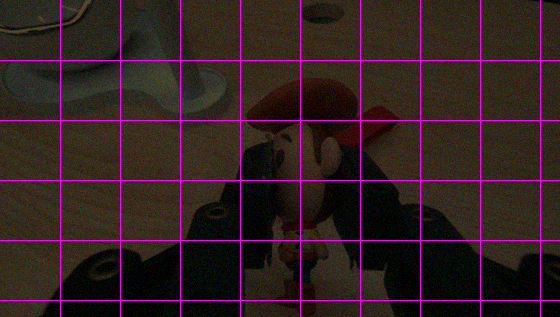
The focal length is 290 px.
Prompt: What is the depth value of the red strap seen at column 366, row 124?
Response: about 20.6 centimeters

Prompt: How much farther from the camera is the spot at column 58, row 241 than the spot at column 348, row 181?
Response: about 9.0 centimeters

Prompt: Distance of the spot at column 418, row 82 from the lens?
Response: about 24.6 centimeters

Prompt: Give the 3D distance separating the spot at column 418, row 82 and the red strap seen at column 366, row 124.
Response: about 8.1 centimeters

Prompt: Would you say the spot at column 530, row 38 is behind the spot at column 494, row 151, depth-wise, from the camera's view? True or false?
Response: true

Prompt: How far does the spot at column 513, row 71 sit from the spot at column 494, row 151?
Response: about 10.0 centimeters

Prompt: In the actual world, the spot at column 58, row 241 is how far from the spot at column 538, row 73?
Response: about 38.7 centimeters

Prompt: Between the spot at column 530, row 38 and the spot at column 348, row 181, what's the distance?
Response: about 31.2 centimeters

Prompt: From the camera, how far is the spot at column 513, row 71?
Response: about 24.7 centimeters

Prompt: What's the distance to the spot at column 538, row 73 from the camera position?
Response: about 24.3 centimeters

